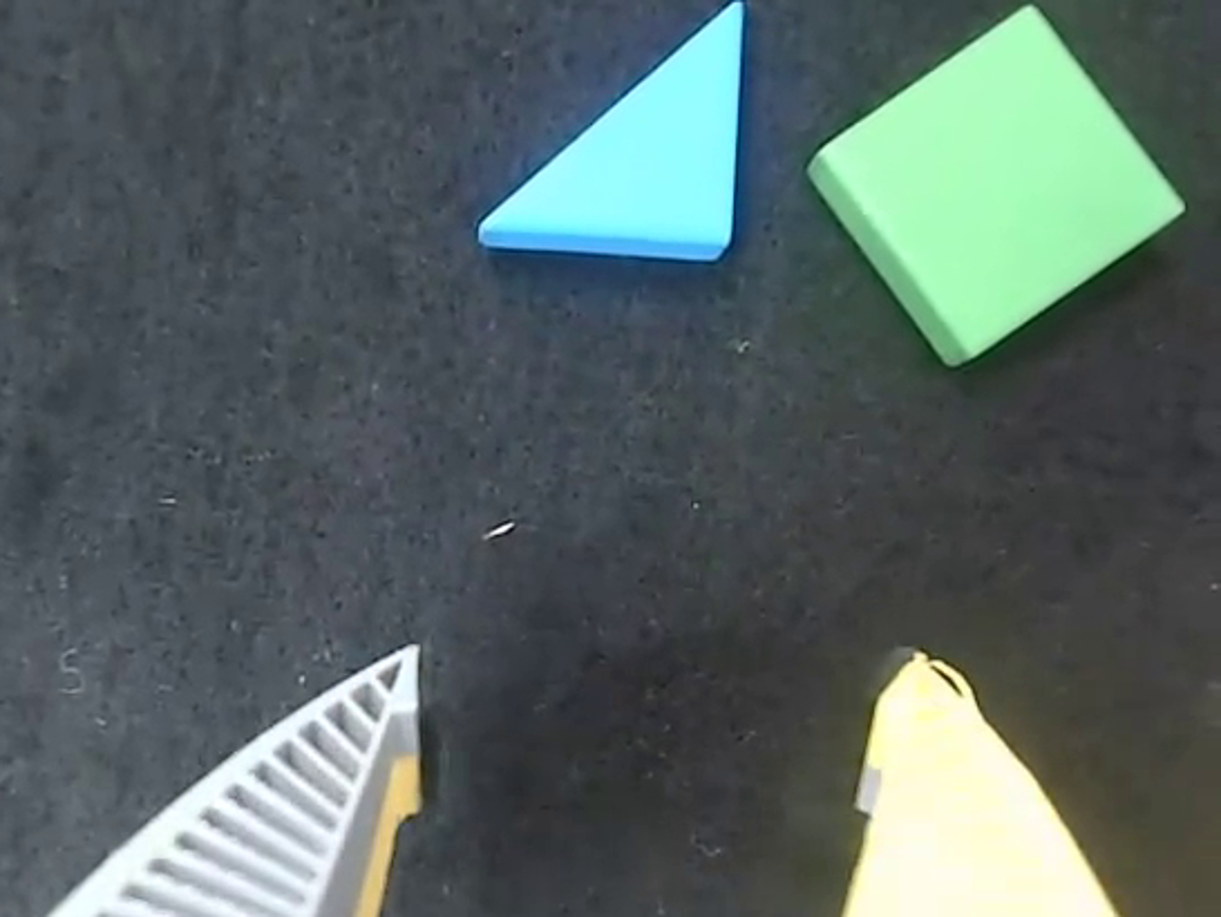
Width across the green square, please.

3.6 cm.

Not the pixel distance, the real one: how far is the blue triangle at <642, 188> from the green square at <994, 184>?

4.6 cm.

